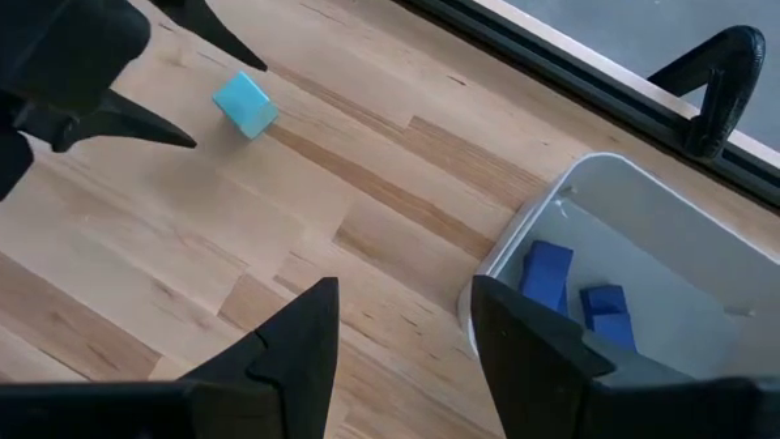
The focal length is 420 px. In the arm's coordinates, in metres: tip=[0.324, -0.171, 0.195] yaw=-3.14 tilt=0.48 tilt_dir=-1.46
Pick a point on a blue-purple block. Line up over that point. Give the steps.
Blue-purple block: at (549, 258)
Going straight down, the gripper lands at: (400, 279)
Gap right in the picture: about 0.100 m
Gap up in the picture: about 0.016 m
Picture right, in the arm's axes = (cos(yaw), sin(yaw)) = (cos(-3.14), sin(-3.14)) = (-1.000, -0.002)
Picture up, in the arm's axes = (-sin(yaw), cos(yaw)) = (0.002, -1.000)
Move = gap right * picture right + gap up * picture up = 0.100 * (-1.000, -0.002) + 0.016 * (0.002, -1.000) = (-0.100, -0.016) m
Goal = tip + move = (0.324, -0.171) + (-0.100, -0.016) = (0.224, -0.187) m
Distance to move = sqrt((-0.100)^2 + (-0.016)^2) = 0.101 m
Already lined up (within 0.02 m)? 0.101 >= 0.02, so no
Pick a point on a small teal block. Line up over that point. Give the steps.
Small teal block: at (241, 99)
Going straight down, the gripper lands at: (400, 279)
Gap right in the picture: about -0.112 m
Gap up in the picture: about 0.124 m
Picture right, in the arm's axes = (cos(yaw), sin(yaw)) = (cos(-3.14), sin(-3.14)) = (-1.000, -0.002)
Picture up, in the arm's axes = (-sin(yaw), cos(yaw)) = (0.002, -1.000)
Move = gap right * picture right + gap up * picture up = -0.112 * (-1.000, -0.002) + 0.124 * (0.002, -1.000) = (0.112, -0.124) m
Goal = tip + move = (0.324, -0.171) + (0.112, -0.124) = (0.436, -0.295) m
Distance to move = sqrt(0.112^2 + (-0.124)^2) = 0.167 m
Already lined up (within 0.02 m)? 0.167 >= 0.02, so no
